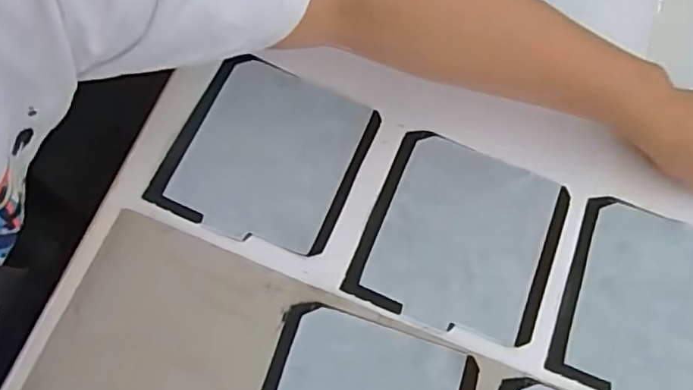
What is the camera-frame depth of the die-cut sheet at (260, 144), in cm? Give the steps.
Edges: (185, 122), (347, 195)
True span across the view ≈ 12.7 cm
Span in the image = √((347 − 185)² + (195 − 122)²) = 178 px
Focal length ≈ 600 px
Depth = focal length × true span ÷ span in the image = 600 × 12.7 ÷ 178 = 42.8 cm
